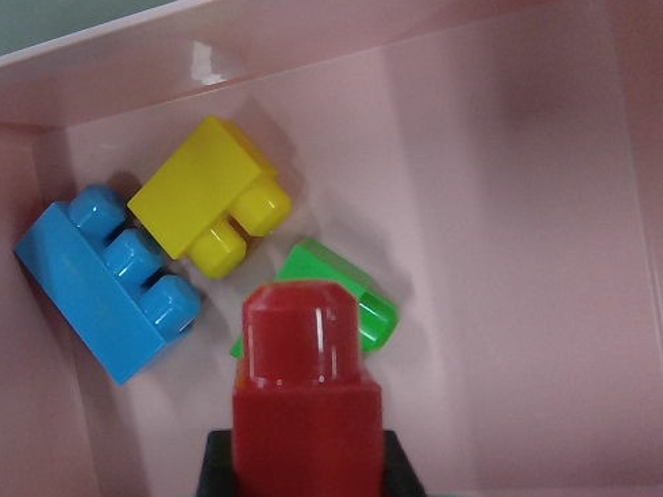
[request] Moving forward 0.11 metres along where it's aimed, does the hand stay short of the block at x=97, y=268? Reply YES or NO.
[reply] YES
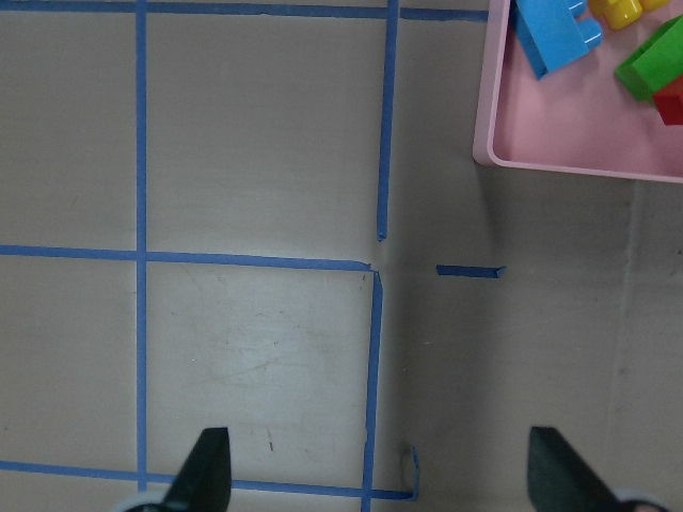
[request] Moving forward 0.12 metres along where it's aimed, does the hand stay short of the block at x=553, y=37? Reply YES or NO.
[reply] YES
